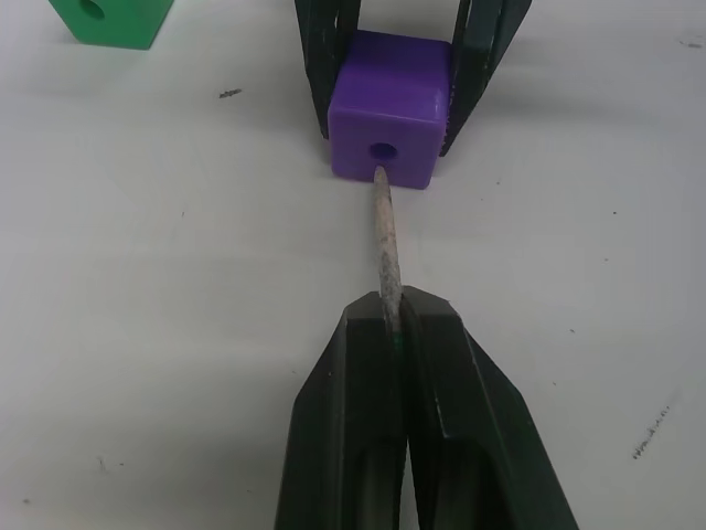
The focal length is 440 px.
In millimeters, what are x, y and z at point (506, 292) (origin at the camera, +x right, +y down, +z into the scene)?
(39, 7, 110)

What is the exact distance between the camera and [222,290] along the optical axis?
0.113 metres

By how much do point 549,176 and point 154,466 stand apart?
0.415 feet

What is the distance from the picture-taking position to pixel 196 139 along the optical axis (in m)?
0.135

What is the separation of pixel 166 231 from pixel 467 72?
9.0 centimetres

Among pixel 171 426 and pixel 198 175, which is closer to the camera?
pixel 171 426

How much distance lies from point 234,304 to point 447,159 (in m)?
0.073

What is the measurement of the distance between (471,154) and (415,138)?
3.0 cm

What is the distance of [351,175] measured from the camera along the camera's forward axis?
0.407 ft

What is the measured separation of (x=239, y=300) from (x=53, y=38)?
0.133 m

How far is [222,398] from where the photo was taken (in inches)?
4.01

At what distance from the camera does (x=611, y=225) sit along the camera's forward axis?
11.7 cm

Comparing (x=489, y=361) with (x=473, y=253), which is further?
(x=473, y=253)

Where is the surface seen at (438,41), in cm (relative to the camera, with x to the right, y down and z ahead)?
(2.2, -5.8, 11.3)

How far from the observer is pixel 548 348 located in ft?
0.342

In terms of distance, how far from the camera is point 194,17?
0.527 feet

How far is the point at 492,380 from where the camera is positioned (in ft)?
0.219

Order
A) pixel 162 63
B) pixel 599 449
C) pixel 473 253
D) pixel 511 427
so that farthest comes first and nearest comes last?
pixel 162 63 → pixel 473 253 → pixel 599 449 → pixel 511 427

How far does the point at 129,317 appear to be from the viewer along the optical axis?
111 mm

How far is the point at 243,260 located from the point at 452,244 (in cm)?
5.6

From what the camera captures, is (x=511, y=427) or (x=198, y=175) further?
(x=198, y=175)

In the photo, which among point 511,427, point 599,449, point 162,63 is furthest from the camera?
point 162,63

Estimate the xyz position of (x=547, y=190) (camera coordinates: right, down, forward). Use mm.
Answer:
(55, -21, 123)
